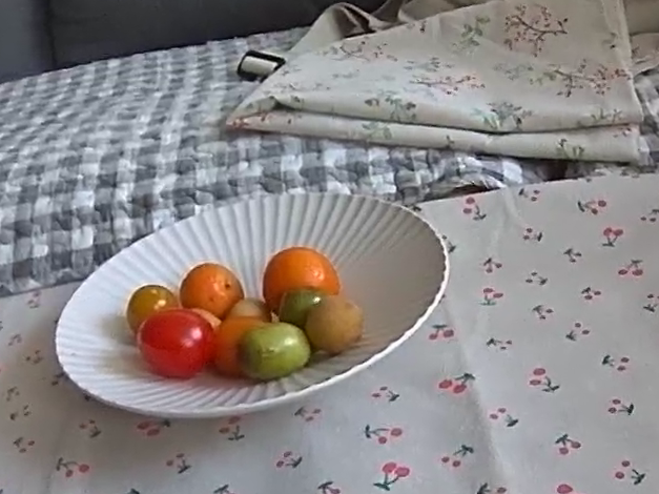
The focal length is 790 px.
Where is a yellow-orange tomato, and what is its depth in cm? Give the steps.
Pixel: (302, 266)
Edges: (262, 285), (332, 265)
Size in pixels = √((332 - 262)² + (285 - 265)²) = 73 px
Actual size ≈ 4.0 cm
Depth = focal length × actual size / size in pixels = 790 × 4.0 / 73 = 43.3 cm
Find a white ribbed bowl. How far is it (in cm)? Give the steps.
Pixel: (389, 256)
Edges: (56, 345), (446, 264)
Size in pixels = √((446 - 56)² + (345 - 264)²) = 398 px
Actual size ≈ 21.2 cm
Depth = focal length × actual size / size in pixels = 790 × 21.2 / 398 = 42.1 cm
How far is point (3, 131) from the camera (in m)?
0.745
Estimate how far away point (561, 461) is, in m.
0.324
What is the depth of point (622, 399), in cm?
34.5
